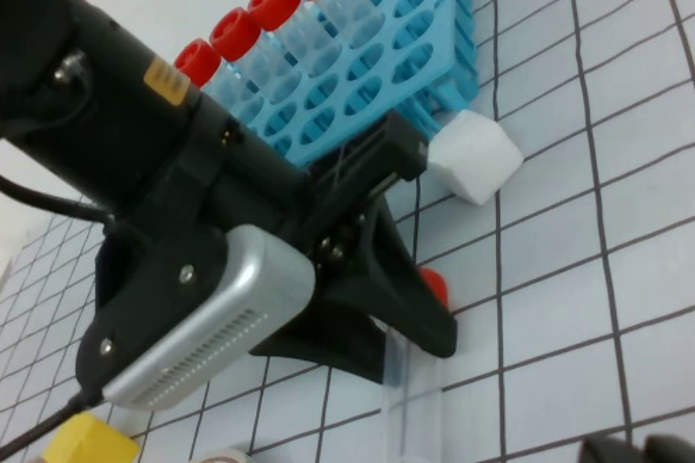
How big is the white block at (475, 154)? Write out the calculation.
Actual size ≈ 3.7 cm
Edge pixels: (444, 185), (501, 129)
Size in pixels = sqrt((501 - 444)^2 + (185 - 129)^2) = 80 px
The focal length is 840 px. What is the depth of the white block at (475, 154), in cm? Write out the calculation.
Depth = focal length * actual size / size in pixels = 840 * 3.7 / 80 = 38.9 cm
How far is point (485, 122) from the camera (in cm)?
39.1
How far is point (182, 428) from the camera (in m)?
0.465
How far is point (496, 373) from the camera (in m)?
0.337
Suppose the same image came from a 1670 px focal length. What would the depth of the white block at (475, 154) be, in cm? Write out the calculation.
Depth = focal length * actual size / size in pixels = 1670 * 3.7 / 80 = 77.2 cm
